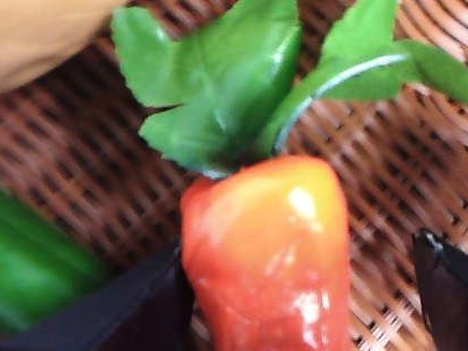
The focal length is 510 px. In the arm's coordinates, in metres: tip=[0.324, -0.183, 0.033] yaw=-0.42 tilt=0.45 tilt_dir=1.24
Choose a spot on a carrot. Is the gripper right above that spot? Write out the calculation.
Carrot: pixel (270, 289)
Spot straight below the gripper: (309, 242)
Gap right in the picture ~ -0.005 m
Gap up in the picture ~ -0.003 m
Picture right, in the arm's axes = (cos(yaw), sin(yaw)) = (cos(-0.42), sin(-0.42)) = (0.913, -0.408)
Picture up, in the arm's axes = (-sin(yaw), cos(yaw)) = (0.408, 0.913)
Move = gap right * picture right + gap up * picture up = -0.005 * (0.913, -0.408) + (-0.003) * (0.408, 0.913) = (-0.006, -0.001) m
Target = tip + move = (0.324, -0.183) + (-0.006, -0.001) = (0.318, -0.184) m
Distance to move = sqrt((-0.006)**2 + (-0.001)**2) = 0.006 m
Lined up (within 0.02 m)? 0.006 < 0.02, so yes
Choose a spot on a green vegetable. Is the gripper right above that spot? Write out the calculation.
Green vegetable: pixel (6, 258)
Spot straight below the gripper: (309, 242)
Gap right in the picture ~ -0.068 m
Gap up in the picture ~ -0.001 m
Picture right, in the arm's axes = (cos(yaw), sin(yaw)) = (cos(-0.42), sin(-0.42)) = (0.913, -0.408)
Picture up, in the arm's axes = (-sin(yaw), cos(yaw)) = (0.408, 0.913)
Move = gap right * picture right + gap up * picture up = -0.068 * (0.913, -0.408) + (-0.001) * (0.408, 0.913) = (-0.062, 0.027) m
Target = tip + move = (0.324, -0.183) + (-0.062, 0.027) = (0.262, -0.156) m
Distance to move = sqrt((-0.062)**2 + 0.027**2) = 0.068 m
Lined up (within 0.02 m)? 0.068 >= 0.02, so no
